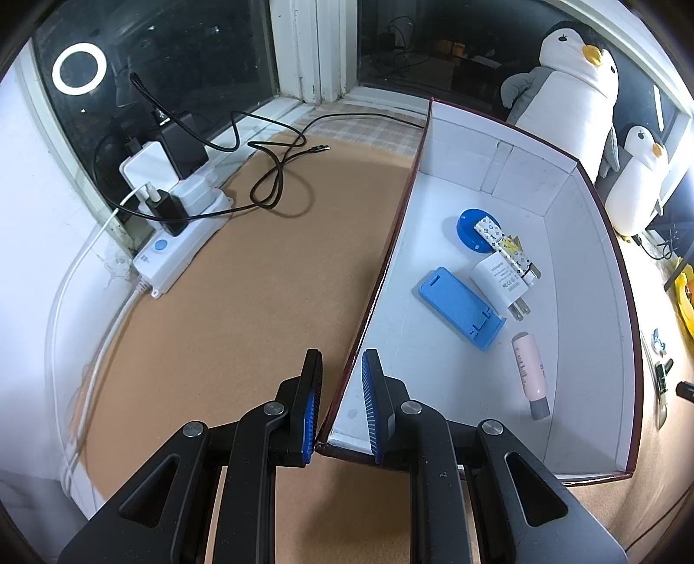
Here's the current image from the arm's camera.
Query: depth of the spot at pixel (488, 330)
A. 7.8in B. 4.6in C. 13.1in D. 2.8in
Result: A
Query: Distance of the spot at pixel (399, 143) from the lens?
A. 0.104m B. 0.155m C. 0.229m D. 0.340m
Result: D
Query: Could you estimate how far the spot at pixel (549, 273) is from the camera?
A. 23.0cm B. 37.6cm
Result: A
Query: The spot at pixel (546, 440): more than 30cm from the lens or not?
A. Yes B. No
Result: B
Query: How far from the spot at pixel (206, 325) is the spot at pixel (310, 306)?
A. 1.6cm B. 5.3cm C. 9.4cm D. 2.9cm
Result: C
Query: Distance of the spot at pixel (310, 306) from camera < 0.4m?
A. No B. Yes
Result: B
